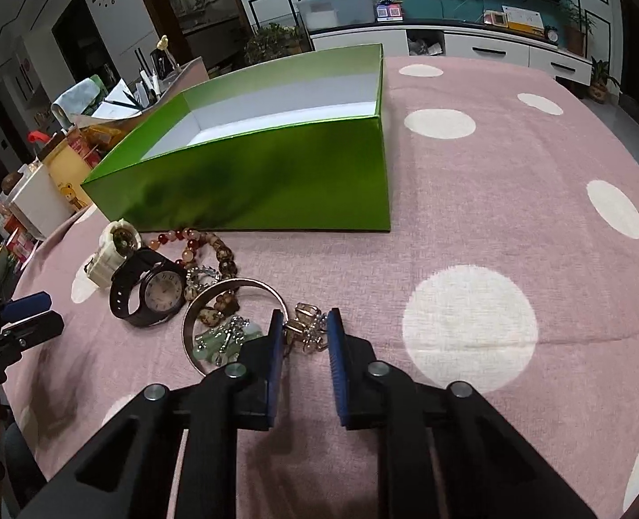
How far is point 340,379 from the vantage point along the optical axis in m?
0.081

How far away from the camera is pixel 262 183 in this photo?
14.9 centimetres

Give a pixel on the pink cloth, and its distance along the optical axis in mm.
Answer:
[512,226], 142 mm

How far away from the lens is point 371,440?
0.318ft

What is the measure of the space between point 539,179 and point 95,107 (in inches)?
33.25

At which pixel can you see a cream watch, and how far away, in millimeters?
[111,253], 171 millimeters

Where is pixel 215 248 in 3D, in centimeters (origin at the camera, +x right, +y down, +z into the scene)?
(-7.2, -0.7, 18.0)

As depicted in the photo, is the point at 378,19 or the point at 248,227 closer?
the point at 248,227

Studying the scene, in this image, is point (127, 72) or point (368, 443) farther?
point (127, 72)

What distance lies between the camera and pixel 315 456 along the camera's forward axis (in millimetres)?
97

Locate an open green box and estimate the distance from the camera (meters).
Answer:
(267, 186), 0.150 meters

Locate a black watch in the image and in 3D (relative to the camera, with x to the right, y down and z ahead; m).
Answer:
(152,288), at (-0.099, 0.018, 0.141)

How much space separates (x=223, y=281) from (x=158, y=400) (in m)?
0.096

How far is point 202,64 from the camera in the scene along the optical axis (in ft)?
1.377

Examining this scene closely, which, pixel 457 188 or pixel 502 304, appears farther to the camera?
pixel 457 188

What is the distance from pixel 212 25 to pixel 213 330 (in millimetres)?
3755

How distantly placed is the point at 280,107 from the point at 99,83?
0.605m

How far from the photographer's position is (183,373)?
13.3 centimetres

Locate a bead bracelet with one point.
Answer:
(196,239)

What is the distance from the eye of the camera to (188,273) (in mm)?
165

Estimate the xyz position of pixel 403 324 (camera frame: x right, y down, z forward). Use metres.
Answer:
(0.041, 0.032, 0.126)

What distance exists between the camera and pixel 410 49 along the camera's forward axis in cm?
127.9
